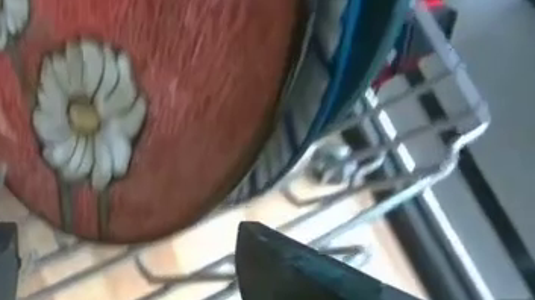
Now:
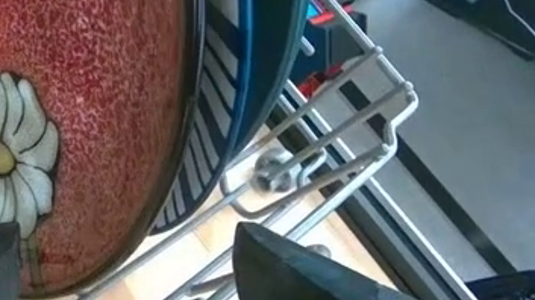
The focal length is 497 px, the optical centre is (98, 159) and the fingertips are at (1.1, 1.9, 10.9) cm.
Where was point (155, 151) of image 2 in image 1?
[235, 144]
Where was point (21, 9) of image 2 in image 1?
out of view
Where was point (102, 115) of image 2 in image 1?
[192, 102]
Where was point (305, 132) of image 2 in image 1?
[369, 133]
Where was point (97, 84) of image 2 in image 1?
[193, 73]
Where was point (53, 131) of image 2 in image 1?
[142, 105]
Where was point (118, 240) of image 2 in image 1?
[187, 210]
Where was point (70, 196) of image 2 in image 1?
[147, 164]
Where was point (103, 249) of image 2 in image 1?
[170, 213]
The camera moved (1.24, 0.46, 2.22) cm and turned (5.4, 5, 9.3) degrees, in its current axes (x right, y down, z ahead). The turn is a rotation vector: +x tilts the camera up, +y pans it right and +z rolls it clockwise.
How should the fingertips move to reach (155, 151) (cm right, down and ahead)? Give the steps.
Match in image 1: (235, 144)
Lens distortion: small
With the camera's turn undone = (235, 144) rotated by (-5.4, -5, -9.3) degrees = (189, 172)
Parallax in x = 189 - 155 = 34 px
Pixels from centre = 189 - 98 = 91 px
Depth = (focal length × move right - pixels from centre × move ahead) / parallax = (497 × 1.24 - 91 × 2.22) / 34 = (616.28 - 202.02) / 34 = 414.26 / 34 = 12.2 cm
Right of the camera = (x - centre x) × depth / focal length = (155 - 98) × 12.2 / 497 = 1.4 cm
Down from the camera = (y - centre y) × depth / focal length = (151 - 159) × 12.2 / 497 = -0.2 cm
From the fingertips = (right, down, depth) - fingertips = (1.4, -0.2, 12.2) - (1.1, 1.9, 10.9) = (0.3, -2.1, 1.3) cm
Would the fingertips close on that exact spot? no
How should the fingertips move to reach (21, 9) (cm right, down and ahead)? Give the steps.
Match in image 1: out of view, so can't triangulate
Estimated depth ≈ 14.8 cm
Right of the camera = (x - centre x) × depth / focal length = (21 - 98) × 14.8 / 497 = -2.3 cm
Down from the camera = (y - centre y) × depth / focal length = (9 - 159) × 14.8 / 497 = -4.5 cm
From the fingertips = (right, down, depth) - fingertips = (-2.3, -4.5, 14.8) - (1.1, 1.9, 10.9) = (-3.4, -6.4, 3.9) cm
Would the fingertips close on that exact spot? no
